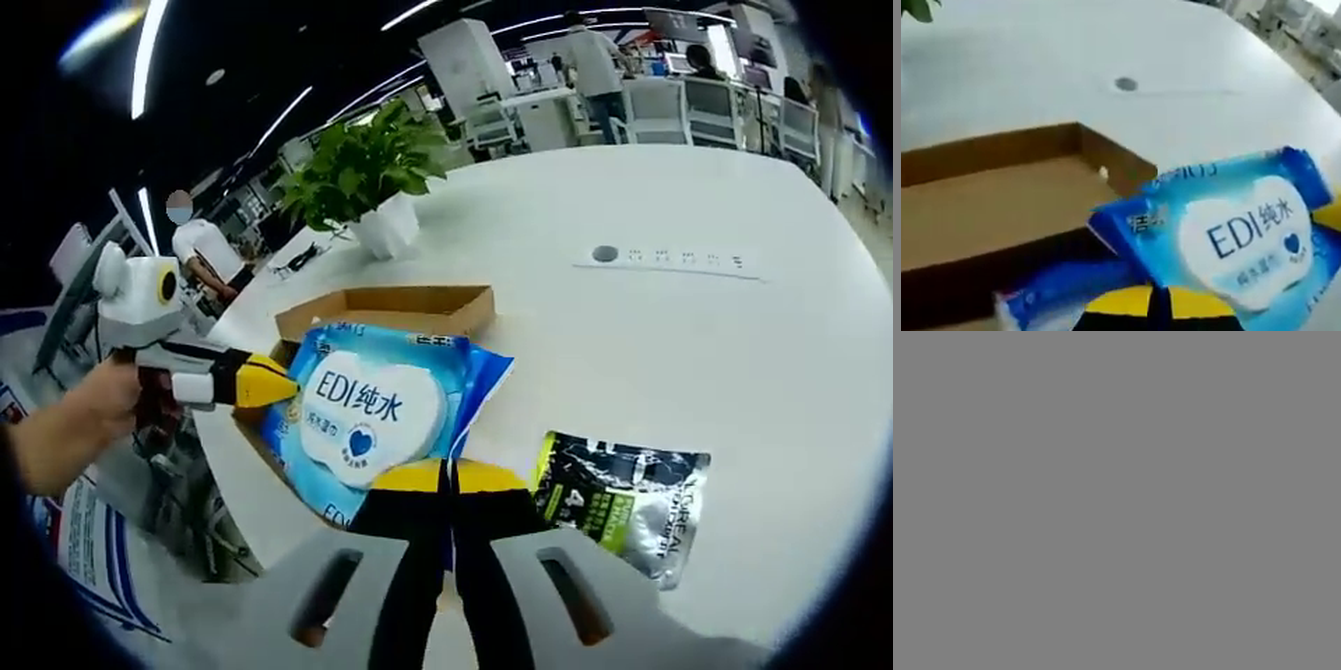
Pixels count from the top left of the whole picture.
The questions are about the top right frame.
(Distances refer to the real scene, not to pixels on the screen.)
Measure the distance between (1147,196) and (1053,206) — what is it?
0.121 m

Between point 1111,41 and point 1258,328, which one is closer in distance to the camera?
point 1258,328

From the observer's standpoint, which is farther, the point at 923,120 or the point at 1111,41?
the point at 1111,41

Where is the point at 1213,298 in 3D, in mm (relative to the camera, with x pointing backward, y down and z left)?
(-94, 52, -34)

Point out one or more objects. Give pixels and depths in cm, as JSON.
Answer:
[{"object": "worktop", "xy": [1056, 62], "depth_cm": 48.2}, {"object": "blue wipes pack", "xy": [1232, 239], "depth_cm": 12.8}, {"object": "open shoe box", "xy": [951, 233], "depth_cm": 18.6}]

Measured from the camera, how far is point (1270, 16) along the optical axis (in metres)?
3.682

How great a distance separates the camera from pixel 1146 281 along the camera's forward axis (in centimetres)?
11.2

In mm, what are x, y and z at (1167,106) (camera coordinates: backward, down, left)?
(-463, -100, -79)

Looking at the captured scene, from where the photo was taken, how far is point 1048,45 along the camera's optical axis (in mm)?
516

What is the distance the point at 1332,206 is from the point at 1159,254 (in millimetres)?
140

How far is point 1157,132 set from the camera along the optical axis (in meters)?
0.416

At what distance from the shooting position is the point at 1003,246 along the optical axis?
0.177m

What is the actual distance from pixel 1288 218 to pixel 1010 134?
0.281 m

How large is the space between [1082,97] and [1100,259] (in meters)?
0.284

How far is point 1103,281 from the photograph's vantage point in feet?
0.675

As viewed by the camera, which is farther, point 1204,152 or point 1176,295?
point 1204,152

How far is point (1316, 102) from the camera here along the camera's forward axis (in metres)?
0.671

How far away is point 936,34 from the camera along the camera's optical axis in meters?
0.477
